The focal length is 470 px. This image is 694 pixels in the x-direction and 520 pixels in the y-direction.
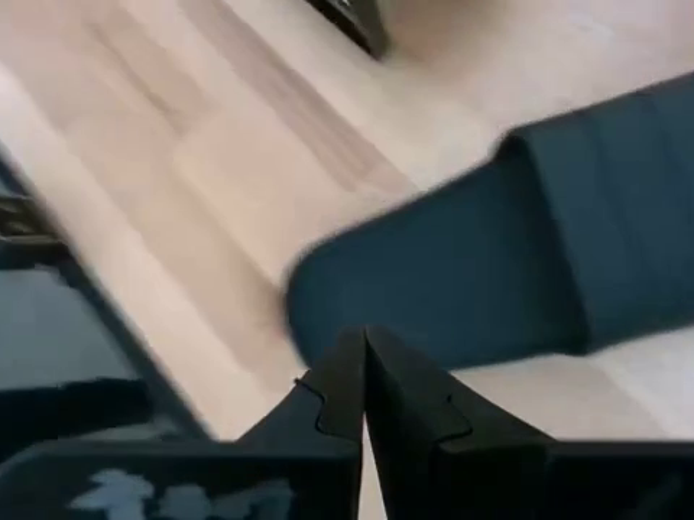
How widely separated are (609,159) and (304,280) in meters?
0.137

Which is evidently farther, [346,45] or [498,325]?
[346,45]

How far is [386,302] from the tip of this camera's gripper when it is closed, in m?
0.108

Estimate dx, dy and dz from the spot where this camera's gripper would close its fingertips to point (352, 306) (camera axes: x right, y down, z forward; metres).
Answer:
(-0.001, 0.003, 0.113)

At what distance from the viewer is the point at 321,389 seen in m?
0.071

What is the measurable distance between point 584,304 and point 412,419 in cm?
13.8

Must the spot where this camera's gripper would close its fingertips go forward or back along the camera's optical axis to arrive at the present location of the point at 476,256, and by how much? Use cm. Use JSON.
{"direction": "forward", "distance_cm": 9.9}

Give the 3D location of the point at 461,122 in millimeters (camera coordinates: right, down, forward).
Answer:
(57, -69, 239)

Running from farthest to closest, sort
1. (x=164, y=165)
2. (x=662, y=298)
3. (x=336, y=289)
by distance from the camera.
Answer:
(x=164, y=165) → (x=336, y=289) → (x=662, y=298)

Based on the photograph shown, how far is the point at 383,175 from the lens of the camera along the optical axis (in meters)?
0.249

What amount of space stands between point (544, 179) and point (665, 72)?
0.095m

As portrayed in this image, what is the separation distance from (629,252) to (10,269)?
0.323 metres

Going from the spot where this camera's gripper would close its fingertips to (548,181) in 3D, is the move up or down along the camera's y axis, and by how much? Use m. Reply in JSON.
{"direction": "up", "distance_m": 0.048}

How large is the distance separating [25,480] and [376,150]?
23.2 centimetres

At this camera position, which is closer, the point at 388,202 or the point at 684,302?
the point at 684,302

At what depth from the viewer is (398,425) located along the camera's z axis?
74mm

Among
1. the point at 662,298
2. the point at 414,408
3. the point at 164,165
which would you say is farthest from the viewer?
the point at 164,165

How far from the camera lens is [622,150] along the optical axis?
17.3cm

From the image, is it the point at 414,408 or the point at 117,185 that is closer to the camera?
the point at 414,408

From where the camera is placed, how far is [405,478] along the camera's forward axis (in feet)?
0.234

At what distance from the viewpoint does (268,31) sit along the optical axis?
0.877 feet

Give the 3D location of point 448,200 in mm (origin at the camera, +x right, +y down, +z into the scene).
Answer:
(45, -27, 215)

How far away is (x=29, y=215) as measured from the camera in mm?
290

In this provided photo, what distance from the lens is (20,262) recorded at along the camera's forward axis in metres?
0.275

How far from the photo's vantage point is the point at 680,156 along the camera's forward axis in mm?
170

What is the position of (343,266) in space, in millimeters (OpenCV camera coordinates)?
(-2, 3, 225)
